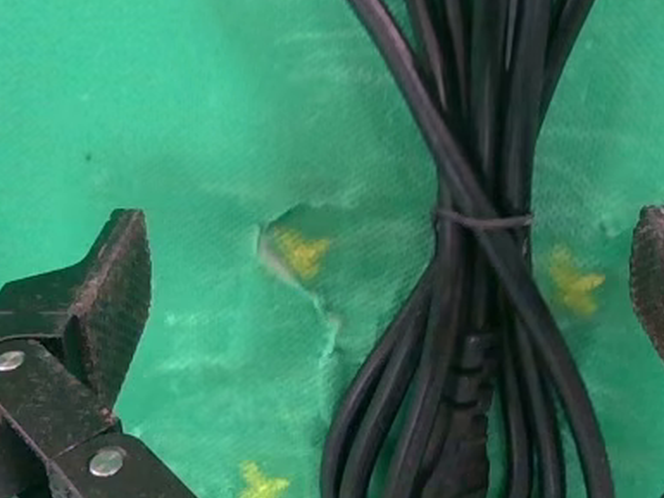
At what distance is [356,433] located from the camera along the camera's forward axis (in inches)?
7.56

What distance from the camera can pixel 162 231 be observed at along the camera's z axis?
20.2 cm

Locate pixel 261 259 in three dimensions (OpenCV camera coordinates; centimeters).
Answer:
(-1.8, 0.2, 19.8)

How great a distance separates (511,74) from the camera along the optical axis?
151mm

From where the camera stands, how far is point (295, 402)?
0.207 m

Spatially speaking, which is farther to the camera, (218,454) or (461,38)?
(218,454)

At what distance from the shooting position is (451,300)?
16.9cm

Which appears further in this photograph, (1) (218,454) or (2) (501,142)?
(1) (218,454)

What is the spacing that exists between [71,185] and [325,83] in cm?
7.7

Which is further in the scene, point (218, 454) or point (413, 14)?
point (218, 454)

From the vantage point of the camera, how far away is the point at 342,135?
7.30 inches

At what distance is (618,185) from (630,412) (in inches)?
2.28

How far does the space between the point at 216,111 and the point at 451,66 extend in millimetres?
63

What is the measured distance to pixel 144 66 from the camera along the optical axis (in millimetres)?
193

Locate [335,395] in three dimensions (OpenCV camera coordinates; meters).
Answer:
(0.001, 0.039, 0.203)

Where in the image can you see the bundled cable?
(471, 271)

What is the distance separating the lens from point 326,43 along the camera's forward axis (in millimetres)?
180

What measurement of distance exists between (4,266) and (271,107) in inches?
3.70
